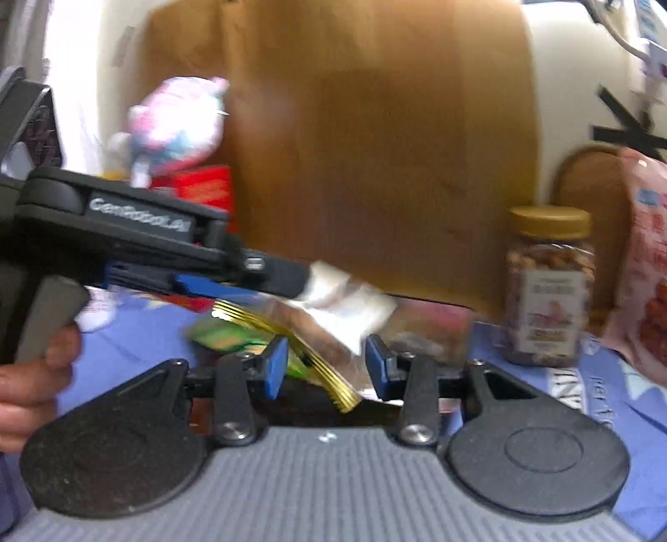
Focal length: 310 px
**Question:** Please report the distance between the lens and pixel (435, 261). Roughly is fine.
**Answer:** 38 centimetres

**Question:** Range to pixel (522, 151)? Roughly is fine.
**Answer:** 27 centimetres

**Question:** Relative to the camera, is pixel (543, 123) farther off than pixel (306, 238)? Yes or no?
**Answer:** no

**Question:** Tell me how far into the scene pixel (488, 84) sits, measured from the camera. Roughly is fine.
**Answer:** 26 centimetres

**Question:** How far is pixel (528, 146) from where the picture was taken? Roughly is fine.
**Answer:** 27 centimetres

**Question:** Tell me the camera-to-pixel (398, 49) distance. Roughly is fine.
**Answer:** 28 centimetres

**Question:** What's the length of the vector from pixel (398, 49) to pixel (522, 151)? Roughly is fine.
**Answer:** 18 centimetres

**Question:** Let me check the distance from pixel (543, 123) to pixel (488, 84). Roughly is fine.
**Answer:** 8 centimetres

